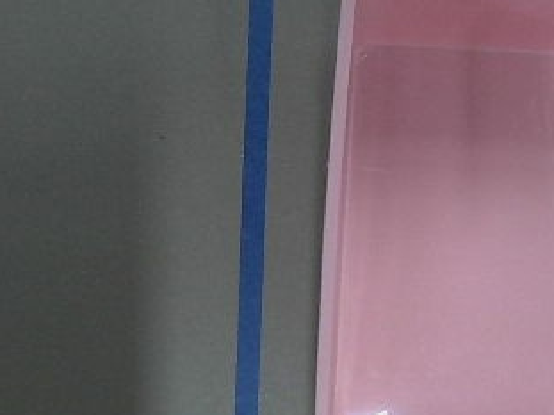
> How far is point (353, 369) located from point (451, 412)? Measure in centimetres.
approx 4.6cm
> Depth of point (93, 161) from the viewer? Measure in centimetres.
Point (93, 161) sits about 35.2cm away.
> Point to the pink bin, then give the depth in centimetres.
(339, 232), 25.7cm
